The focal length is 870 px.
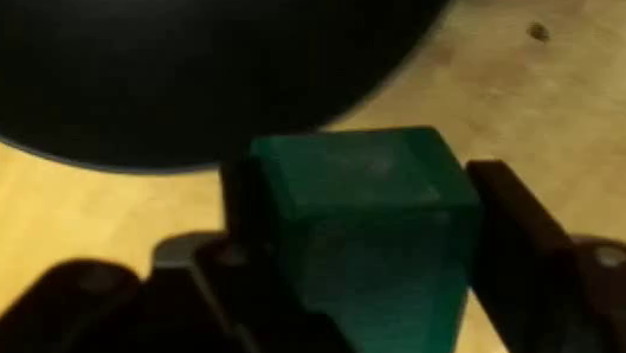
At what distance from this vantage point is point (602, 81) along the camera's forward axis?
29.6cm

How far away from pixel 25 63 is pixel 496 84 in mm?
152

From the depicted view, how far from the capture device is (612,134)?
305mm

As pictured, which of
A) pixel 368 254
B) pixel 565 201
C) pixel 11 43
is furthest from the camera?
pixel 565 201

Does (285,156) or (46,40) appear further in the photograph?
(46,40)

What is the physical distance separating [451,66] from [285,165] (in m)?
0.151

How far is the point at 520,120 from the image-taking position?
0.992 ft

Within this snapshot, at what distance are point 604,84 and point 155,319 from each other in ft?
0.718

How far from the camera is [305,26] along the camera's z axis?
0.857 feet

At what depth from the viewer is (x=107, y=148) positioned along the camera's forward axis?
0.237 m

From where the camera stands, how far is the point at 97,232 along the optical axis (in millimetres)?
325

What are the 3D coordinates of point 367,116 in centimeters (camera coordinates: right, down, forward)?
(1.8, -2.1, 30.2)

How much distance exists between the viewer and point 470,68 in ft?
0.962

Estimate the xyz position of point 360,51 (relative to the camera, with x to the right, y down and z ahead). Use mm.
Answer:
(13, -35, 244)

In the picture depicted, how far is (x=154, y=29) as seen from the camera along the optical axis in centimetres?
27.1

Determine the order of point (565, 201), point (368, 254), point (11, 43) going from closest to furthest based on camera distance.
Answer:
point (368, 254) < point (11, 43) < point (565, 201)

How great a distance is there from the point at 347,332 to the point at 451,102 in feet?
0.526

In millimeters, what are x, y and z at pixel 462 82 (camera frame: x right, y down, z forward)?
(49, -31, 295)

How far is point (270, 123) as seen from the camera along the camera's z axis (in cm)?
24.5

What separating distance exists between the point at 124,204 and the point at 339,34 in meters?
0.114

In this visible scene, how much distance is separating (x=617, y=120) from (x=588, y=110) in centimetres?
1.0

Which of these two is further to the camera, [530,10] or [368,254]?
[530,10]
